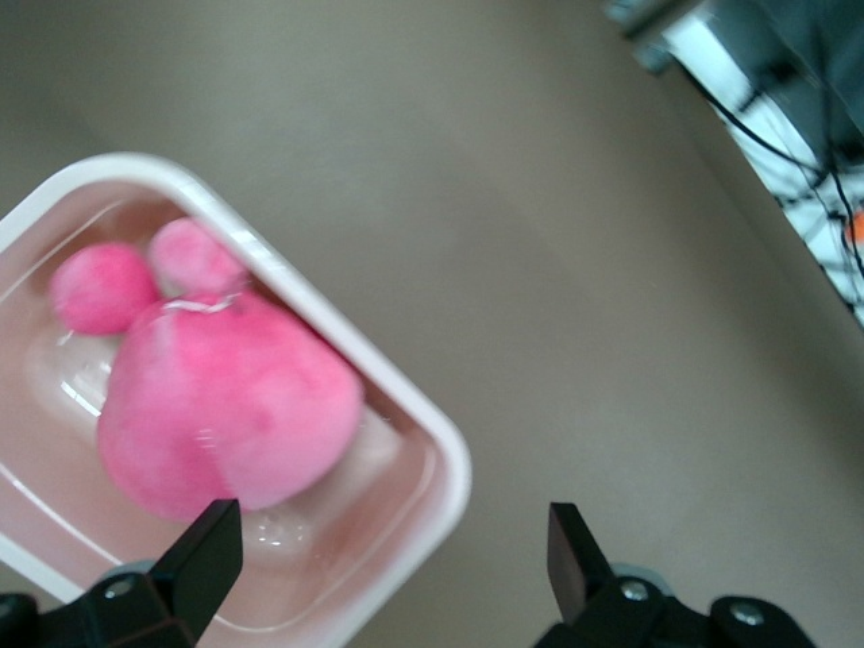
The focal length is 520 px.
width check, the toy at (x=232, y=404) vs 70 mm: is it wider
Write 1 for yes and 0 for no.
1
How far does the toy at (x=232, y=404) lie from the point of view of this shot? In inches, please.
12.8 in
